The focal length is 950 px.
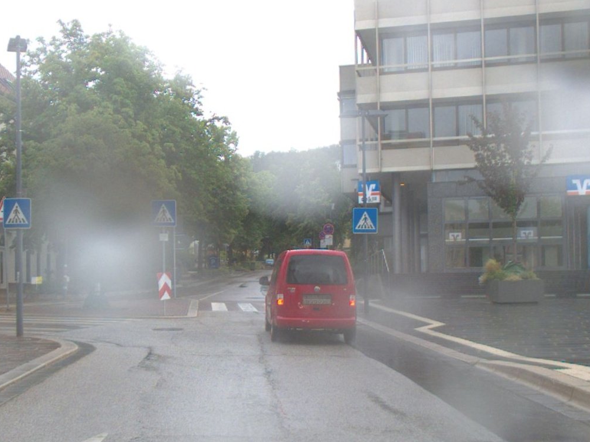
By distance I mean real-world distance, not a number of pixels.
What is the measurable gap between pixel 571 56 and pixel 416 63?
7.35 meters

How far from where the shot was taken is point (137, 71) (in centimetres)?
4421

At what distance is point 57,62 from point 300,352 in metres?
30.5

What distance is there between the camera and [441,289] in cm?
3585

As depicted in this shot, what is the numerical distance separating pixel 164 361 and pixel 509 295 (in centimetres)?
1891

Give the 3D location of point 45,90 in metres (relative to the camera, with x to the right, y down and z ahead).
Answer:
(-11.36, -5.66, 42.90)

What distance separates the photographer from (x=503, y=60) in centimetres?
5256

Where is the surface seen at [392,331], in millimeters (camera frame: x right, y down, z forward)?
(2268, 2470, 22451)

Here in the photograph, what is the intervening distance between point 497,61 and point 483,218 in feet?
43.8

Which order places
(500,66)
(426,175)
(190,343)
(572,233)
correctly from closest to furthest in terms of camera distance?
(190,343)
(572,233)
(500,66)
(426,175)

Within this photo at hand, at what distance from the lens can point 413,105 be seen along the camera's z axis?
4827cm

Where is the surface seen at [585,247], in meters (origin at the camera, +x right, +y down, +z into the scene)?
(12.46, 1.11, 42.02)

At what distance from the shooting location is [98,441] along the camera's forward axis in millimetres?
8126

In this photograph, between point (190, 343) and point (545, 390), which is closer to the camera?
point (545, 390)

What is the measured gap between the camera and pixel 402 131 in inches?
2089

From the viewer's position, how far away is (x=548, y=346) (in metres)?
17.3

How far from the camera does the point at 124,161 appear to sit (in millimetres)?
29576

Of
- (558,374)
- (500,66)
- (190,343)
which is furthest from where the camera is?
(500,66)

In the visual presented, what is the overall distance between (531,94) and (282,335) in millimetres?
31742

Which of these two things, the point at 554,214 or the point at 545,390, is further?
the point at 554,214

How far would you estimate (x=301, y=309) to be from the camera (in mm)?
18580

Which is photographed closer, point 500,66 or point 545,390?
point 545,390

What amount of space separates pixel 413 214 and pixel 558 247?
1642 centimetres
